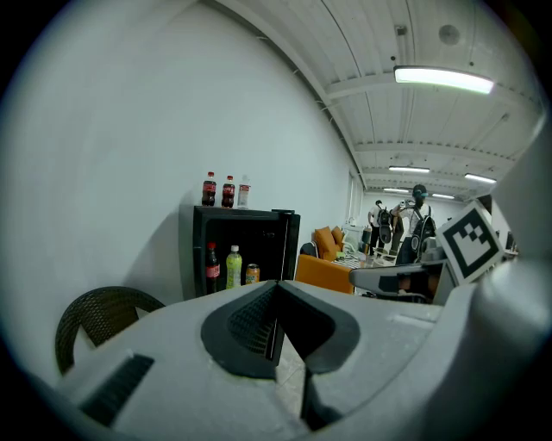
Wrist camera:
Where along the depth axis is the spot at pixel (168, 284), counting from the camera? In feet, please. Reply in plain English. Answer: The distance from the camera to the spot at pixel (168, 284) is 1.7 feet.
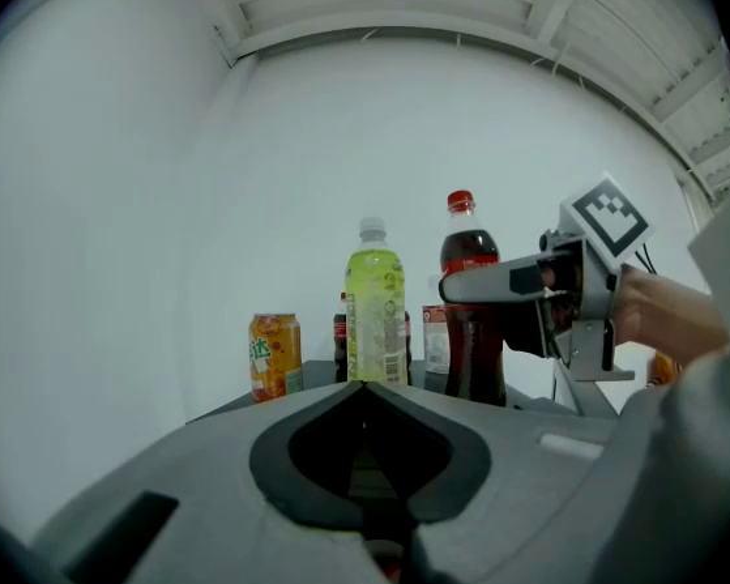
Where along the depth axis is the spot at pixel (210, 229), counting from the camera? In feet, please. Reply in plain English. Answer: The distance from the camera to the spot at pixel (210, 229) is 1.9 feet.
